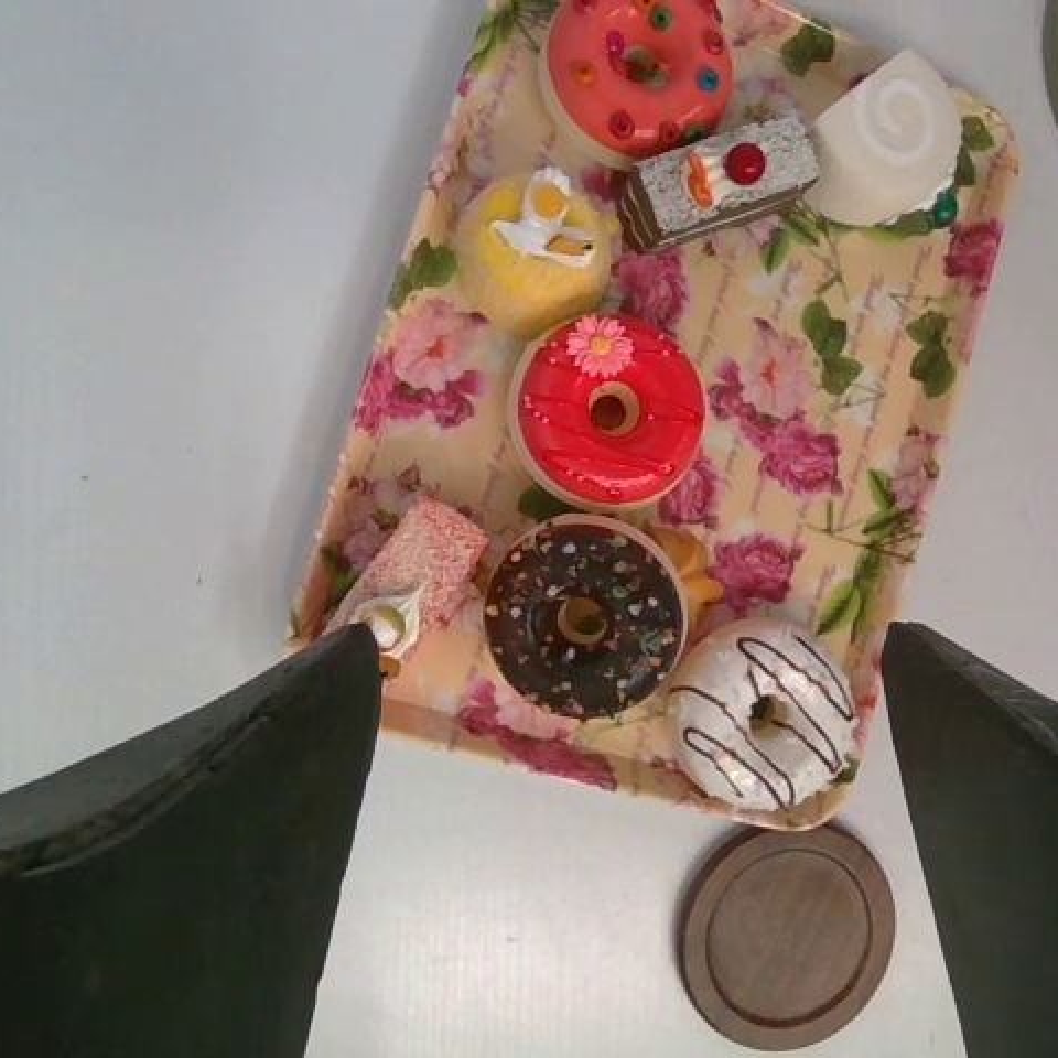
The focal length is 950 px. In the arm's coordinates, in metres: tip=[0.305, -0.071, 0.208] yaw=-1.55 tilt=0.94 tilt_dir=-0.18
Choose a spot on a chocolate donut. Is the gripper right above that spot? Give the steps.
Chocolate donut: pixel (580, 607)
Where the gripper would land: (510, 602)
Offset right in the picture ≈ 0.026 m
Offset up in the picture ≈ -0.003 m
Picture right, in the arm's axes = (cos(yaw), sin(yaw)) = (cos(-1.55), sin(-1.55)) = (0.021, -1.000)
Picture up, in the arm's axes = (-sin(yaw), cos(yaw)) = (1.000, 0.021)
Move = offset right × picture right + offset up × picture up = 0.026 × (0.021, -1.000) + (-0.003) × (1.000, 0.021) = (-0.002, -0.026) m
New position = tip + move = (0.305, -0.071) + (-0.002, -0.026) = (0.303, -0.097) m
Distance to move = √((-0.002)² + (-0.026)²) = 0.026 m
Lined up (within 0.02 m)? 0.026 ≥ 0.02, so no
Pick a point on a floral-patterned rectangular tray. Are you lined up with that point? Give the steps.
Floral-patterned rectangular tray: pixel (821, 309)
Where the gripper would land: (510, 602)
Offset right in the picture ≈ 0.125 m
Offset up in the picture ≈ 0.110 m
Picture right, in the arm's axes = (cos(yaw), sin(yaw)) = (cos(-1.55), sin(-1.55)) = (0.021, -1.000)
Picture up, in the arm's axes = (-sin(yaw), cos(yaw)) = (1.000, 0.021)
Move = offset right × picture right + offset up × picture up = 0.125 × (0.021, -1.000) + 0.110 × (1.000, 0.021) = (0.113, -0.123) m
New position = tip + move = (0.305, -0.071) + (0.113, -0.123) = (0.418, -0.194) m
Distance to move = √(0.113² + (-0.123)²) = 0.167 m
Lined up (within 0.02 m)? 0.167 ≥ 0.02, so no
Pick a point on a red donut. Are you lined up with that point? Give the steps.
Red donut: pixel (640, 67)
Where the gripper would land: (510, 602)
Offset right in the picture ≈ 0.046 m
Offset up in the picture ≈ 0.183 m
Picture right, in the arm's axes = (cos(yaw), sin(yaw)) = (cos(-1.55), sin(-1.55)) = (0.021, -1.000)
Picture up, in the arm's axes = (-sin(yaw), cos(yaw)) = (1.000, 0.021)
Move = offset right × picture right + offset up × picture up = 0.046 × (0.021, -1.000) + 0.183 × (1.000, 0.021) = (0.184, -0.042) m
New position = tip + move = (0.305, -0.071) + (0.184, -0.042) = (0.489, -0.113) m
Distance to move = √(0.184² + (-0.042)²) = 0.189 m
Lined up (within 0.02 m)? 0.189 ≥ 0.02, so no
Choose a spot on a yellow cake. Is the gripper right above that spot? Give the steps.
Yellow cake: pixel (536, 236)
Where the gripper would land: (510, 602)
Offset right in the picture ≈ 0.008 m
Offset up in the picture ≈ 0.119 m
Picture right, in the arm's axes = (cos(yaw), sin(yaw)) = (cos(-1.55), sin(-1.55)) = (0.021, -1.000)
Picture up, in the arm's axes = (-sin(yaw), cos(yaw)) = (1.000, 0.021)
Move = offset right × picture right + offset up × picture up = 0.008 × (0.021, -1.000) + 0.119 × (1.000, 0.021) = (0.119, -0.006) m
New position = tip + move = (0.305, -0.071) + (0.119, -0.006) = (0.424, -0.077) m
Distance to move = √(0.119² + (-0.006)²) = 0.119 m
Lined up (within 0.02 m)? 0.119 ≥ 0.02, so no
